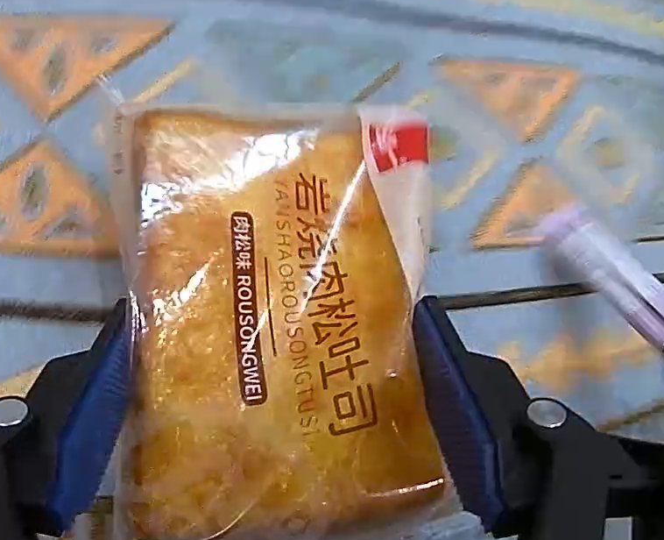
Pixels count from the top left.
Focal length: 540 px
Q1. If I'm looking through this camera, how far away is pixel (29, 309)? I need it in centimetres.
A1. 14.7 cm

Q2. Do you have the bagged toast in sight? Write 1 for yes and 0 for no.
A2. 1

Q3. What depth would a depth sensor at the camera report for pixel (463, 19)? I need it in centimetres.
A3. 23.1 cm

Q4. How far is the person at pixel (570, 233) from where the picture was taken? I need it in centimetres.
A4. not visible

